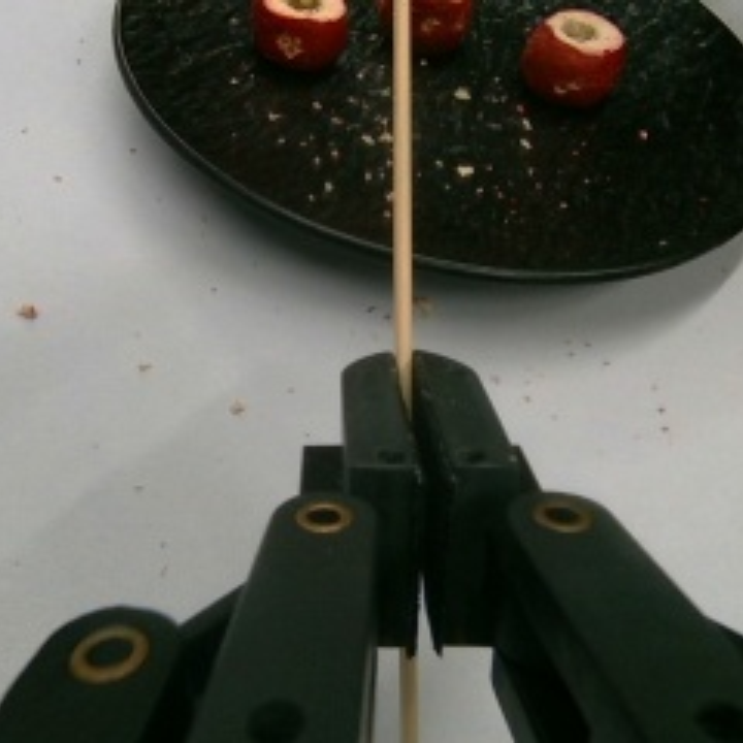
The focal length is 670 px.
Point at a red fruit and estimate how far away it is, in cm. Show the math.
Pixel: (295, 32)
Edges: (255, 35), (348, 35)
Size in the image = 348 − 255 = 93 px
Real size ≈ 2.9 cm
Depth = focal length × real size ÷ size in the image = 670 × 2.9 ÷ 93 = 20.9 cm
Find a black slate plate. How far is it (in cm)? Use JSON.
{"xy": [564, 193], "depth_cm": 19.1}
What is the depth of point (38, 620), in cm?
12.2
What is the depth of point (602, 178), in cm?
19.7
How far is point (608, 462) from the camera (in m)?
0.156
